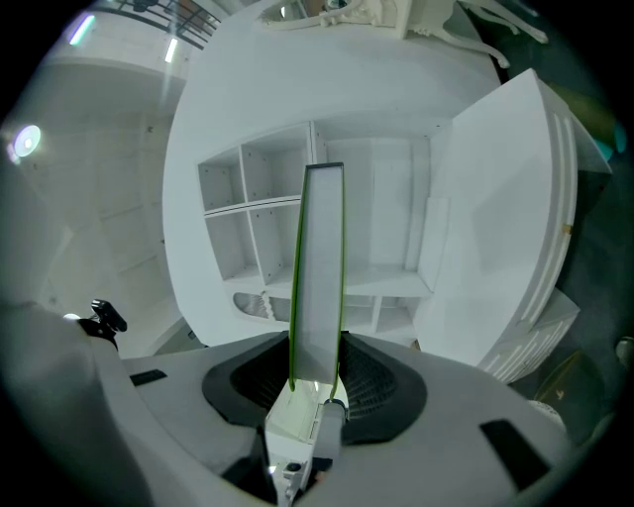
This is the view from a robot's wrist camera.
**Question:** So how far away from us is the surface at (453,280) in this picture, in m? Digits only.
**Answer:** 0.433

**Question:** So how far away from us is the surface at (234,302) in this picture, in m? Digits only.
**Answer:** 0.876

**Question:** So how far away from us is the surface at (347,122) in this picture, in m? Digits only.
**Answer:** 0.463

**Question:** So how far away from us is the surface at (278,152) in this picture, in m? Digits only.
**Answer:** 0.704

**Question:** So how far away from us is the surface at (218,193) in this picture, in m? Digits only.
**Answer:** 0.754

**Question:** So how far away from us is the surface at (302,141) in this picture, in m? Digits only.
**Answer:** 0.590

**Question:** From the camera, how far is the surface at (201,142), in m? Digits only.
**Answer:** 0.758

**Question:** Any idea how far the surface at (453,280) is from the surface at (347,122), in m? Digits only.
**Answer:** 0.717

